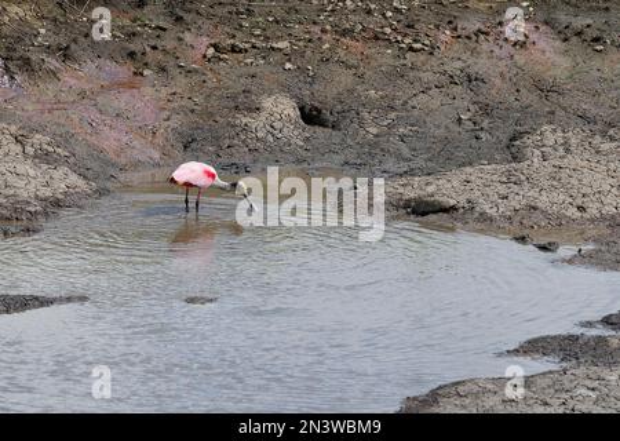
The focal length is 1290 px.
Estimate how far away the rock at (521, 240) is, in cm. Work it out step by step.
Edges: (512, 240), (531, 238)
Physical size ~ 22.2 cm
Size in pixels = sqrt((531 - 512)**2 + (240 - 238)**2) = 19 px
Depth = focal length * physical size / size in pixels = 1290 * 22.2 / 19 = 1507.3 cm
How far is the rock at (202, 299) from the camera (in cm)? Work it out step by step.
Edges: (183, 299), (217, 299)
Physical size ~ 32.5 cm
Size in pixels = 217 - 183 = 34 px
Depth = focal length * physical size / size in pixels = 1290 * 32.5 / 34 = 1233.1 cm
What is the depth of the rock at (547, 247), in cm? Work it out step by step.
Edges: (532, 245), (559, 245)
Physical size ~ 31.8 cm
Size in pixels = 559 - 532 = 27 px
Depth = focal length * physical size / size in pixels = 1290 * 31.8 / 27 = 1519.3 cm
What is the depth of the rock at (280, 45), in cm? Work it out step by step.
Edges: (269, 46), (290, 45)
Physical size ~ 35.2 cm
Size in pixels = sqrt((290 - 269)**2 + (46 - 45)**2) = 21 px
Depth = focal length * physical size / size in pixels = 1290 * 35.2 / 21 = 2162.3 cm
